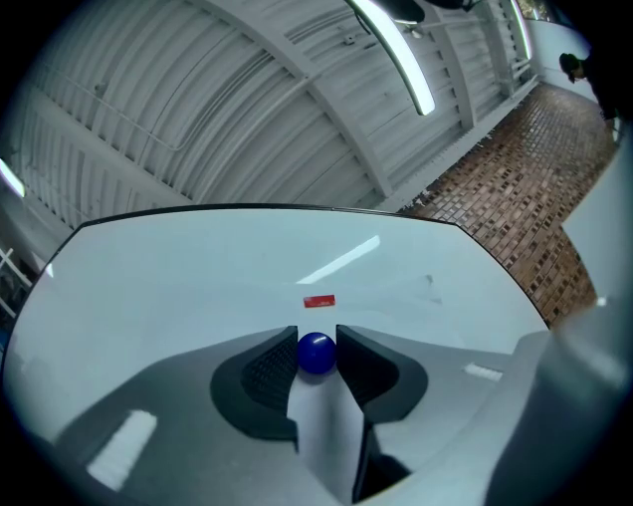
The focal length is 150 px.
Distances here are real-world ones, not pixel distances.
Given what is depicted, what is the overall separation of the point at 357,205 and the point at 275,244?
5.532 ft

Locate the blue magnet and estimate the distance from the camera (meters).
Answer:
(316, 353), 0.096 meters

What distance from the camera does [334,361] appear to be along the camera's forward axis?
98 mm

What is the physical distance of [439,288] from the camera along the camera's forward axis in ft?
0.575

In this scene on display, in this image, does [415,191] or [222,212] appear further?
[415,191]

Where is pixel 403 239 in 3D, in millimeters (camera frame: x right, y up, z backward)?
(162, 25, -256)

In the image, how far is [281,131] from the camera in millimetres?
1025

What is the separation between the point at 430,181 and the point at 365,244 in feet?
5.359

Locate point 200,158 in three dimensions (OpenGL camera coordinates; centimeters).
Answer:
(-96.9, 79.0, -94.5)

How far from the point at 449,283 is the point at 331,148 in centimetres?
143.8

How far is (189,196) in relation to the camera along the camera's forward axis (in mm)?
1112

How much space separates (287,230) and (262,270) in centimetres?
7.8

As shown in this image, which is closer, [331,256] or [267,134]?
[331,256]

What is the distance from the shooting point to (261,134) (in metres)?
0.997

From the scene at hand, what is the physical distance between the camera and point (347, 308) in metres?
0.133

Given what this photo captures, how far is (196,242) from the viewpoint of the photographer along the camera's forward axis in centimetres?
15.9

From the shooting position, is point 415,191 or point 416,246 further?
point 415,191

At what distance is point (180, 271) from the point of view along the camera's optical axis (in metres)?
0.124

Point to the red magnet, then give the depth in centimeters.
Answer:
(317, 301), 13.4 centimeters
